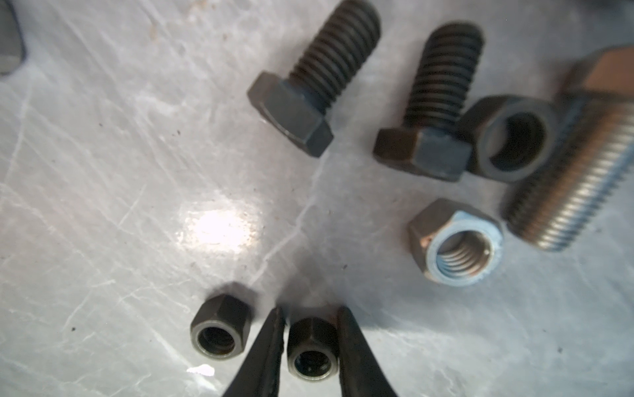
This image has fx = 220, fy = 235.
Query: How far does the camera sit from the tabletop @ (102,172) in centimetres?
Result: 7.8 cm.
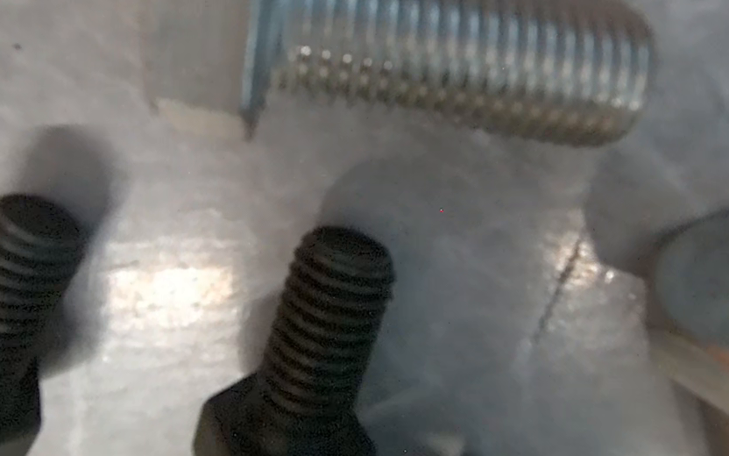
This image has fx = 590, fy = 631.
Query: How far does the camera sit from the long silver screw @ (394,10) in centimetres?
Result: 5.5 cm.
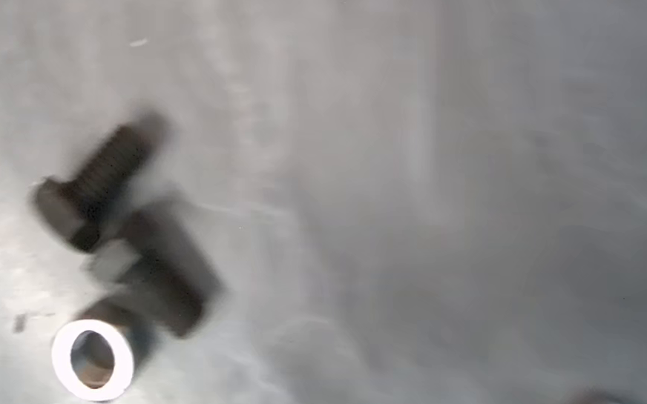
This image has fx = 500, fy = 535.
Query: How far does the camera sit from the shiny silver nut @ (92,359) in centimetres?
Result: 13.6 cm.
